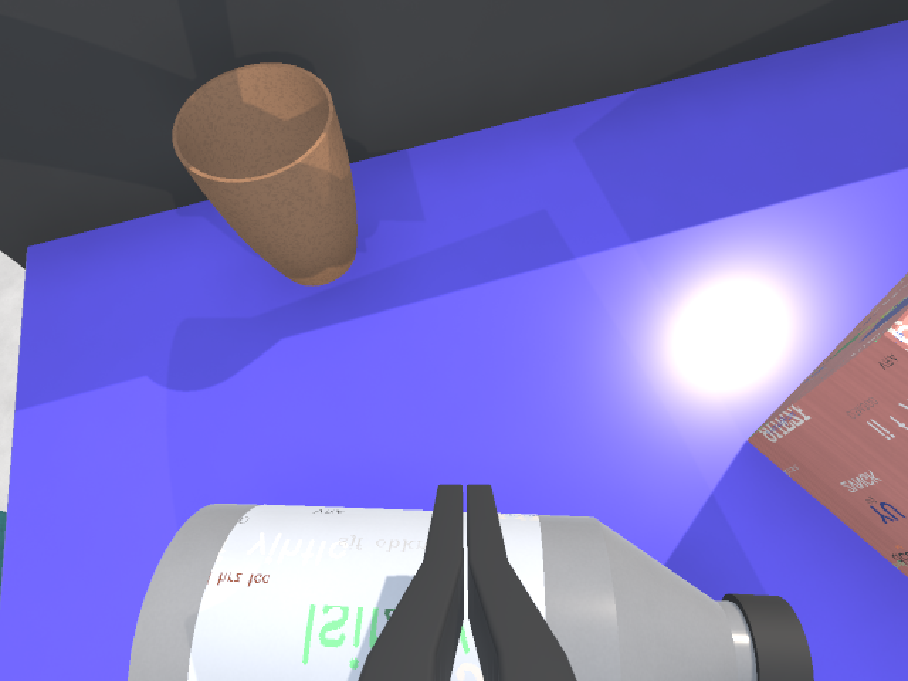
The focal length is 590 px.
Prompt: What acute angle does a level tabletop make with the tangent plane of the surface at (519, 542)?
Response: around 43 deg

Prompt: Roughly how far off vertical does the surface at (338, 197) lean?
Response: around 4 deg

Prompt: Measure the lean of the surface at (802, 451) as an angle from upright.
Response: around 0 deg

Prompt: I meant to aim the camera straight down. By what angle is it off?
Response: around 27 deg

